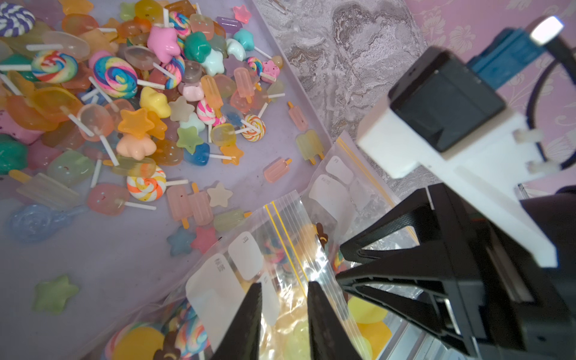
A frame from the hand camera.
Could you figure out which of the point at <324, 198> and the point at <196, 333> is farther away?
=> point at <324, 198>
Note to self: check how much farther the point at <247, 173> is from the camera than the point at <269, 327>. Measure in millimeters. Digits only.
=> 72
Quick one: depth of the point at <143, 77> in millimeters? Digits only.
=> 161
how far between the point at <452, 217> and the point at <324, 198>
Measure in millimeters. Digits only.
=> 90
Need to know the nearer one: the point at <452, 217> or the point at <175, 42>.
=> point at <452, 217>
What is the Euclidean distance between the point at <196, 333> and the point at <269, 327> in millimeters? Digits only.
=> 44
